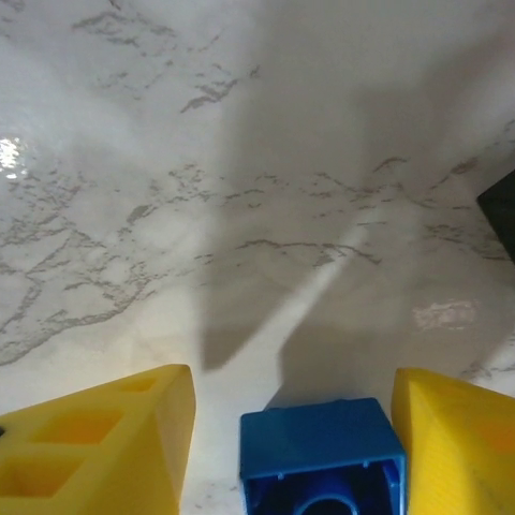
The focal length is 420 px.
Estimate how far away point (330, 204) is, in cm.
9.0
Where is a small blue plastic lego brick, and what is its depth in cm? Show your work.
Pixel: (329, 458)
Endpoints: (240, 456), (405, 456)
Size in the image = 405 - 240 = 165 px
Actual size ≈ 3.1 cm
Depth = focal length × actual size / size in the image = 420 × 3.1 / 165 = 7.9 cm
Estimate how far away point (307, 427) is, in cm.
8.9
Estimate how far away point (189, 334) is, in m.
0.09
